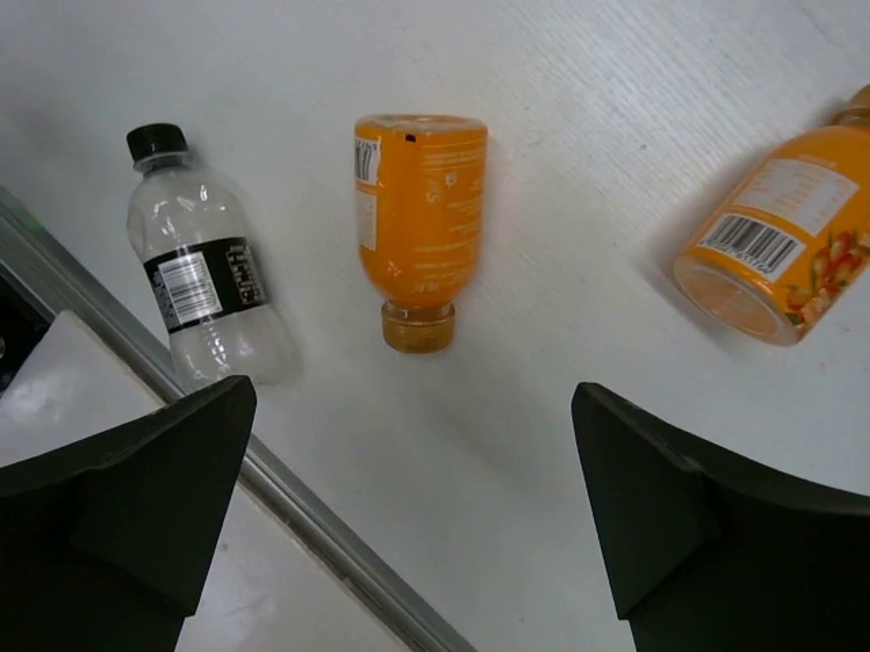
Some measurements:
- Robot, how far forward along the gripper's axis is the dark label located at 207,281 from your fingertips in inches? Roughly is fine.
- 5in
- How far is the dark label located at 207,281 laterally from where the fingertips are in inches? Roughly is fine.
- Left: 5in
